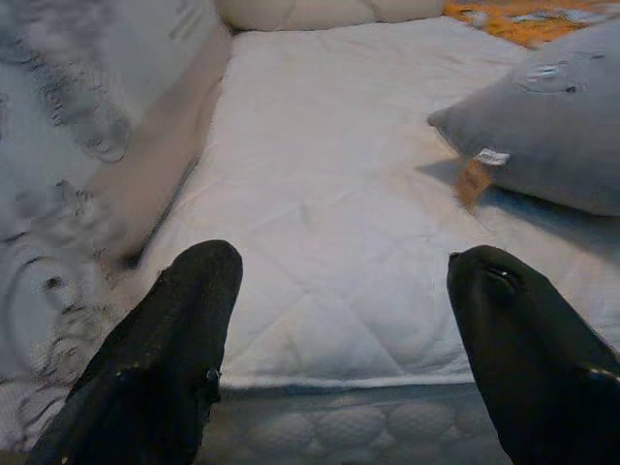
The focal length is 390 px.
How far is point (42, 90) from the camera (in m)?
0.304
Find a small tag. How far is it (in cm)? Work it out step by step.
Pixel: (489, 157)
Edge pixels: (478, 154), (507, 161)
Apparent size = √((507 − 478)² + (161 − 154)²) = 30 px
Real size ≈ 2.9 cm
Depth = focal length × real size ÷ apparent size = 390 × 2.9 ÷ 30 = 37.7 cm
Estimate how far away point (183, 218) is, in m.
0.424
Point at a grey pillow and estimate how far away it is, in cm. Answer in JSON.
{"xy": [549, 115], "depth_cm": 36.2}
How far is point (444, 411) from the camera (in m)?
0.355
